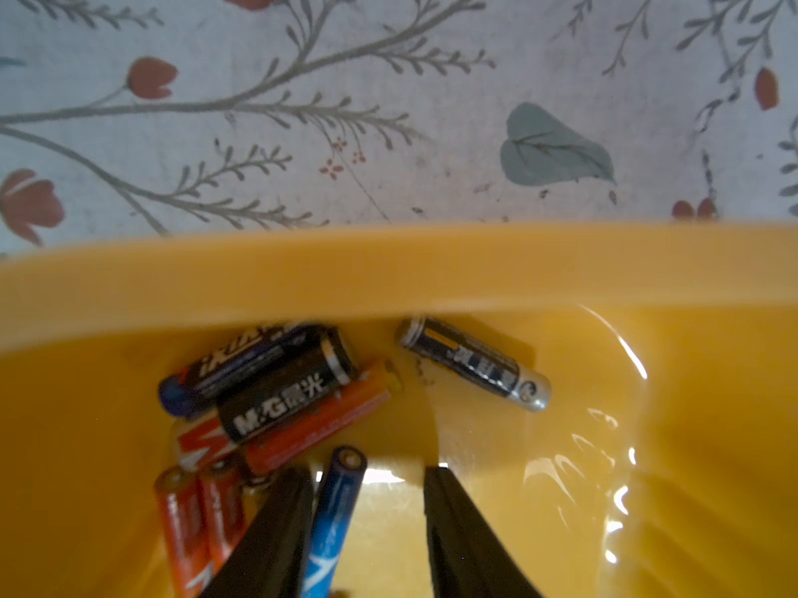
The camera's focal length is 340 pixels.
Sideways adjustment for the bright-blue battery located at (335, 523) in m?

0.011 left

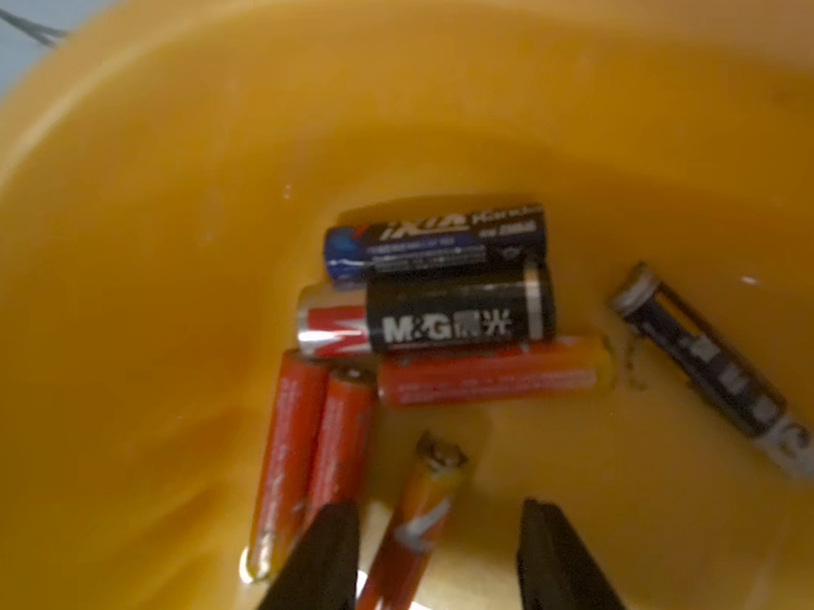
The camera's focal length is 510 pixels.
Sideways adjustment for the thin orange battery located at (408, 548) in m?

0.006 left

